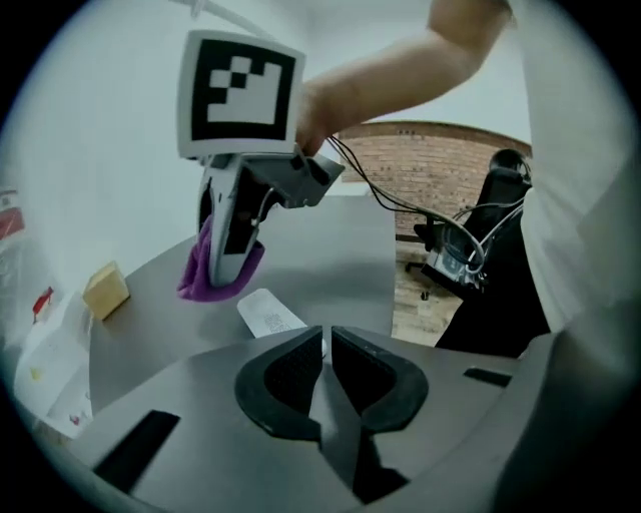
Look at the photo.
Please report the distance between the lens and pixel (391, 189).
1.58 metres
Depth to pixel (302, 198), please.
0.14 metres
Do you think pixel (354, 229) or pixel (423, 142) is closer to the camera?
pixel (354, 229)
